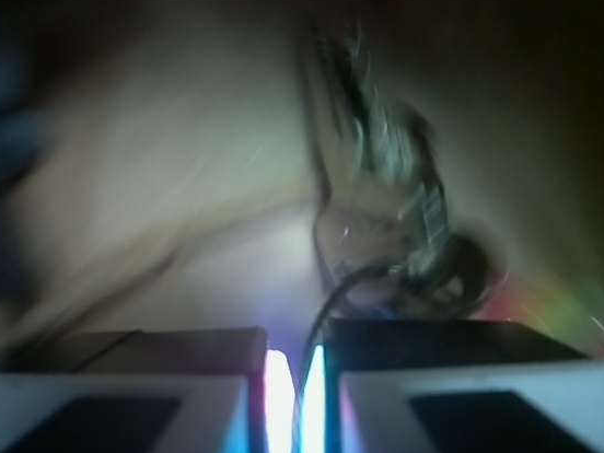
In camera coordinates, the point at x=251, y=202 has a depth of 9cm.
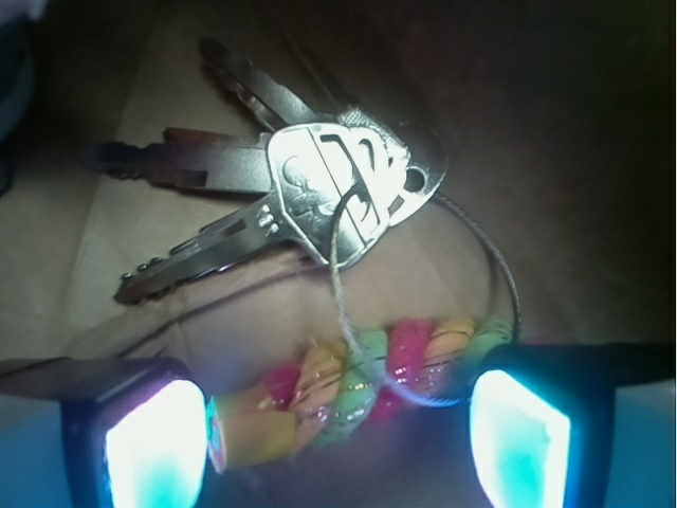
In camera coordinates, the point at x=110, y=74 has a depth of 7cm.
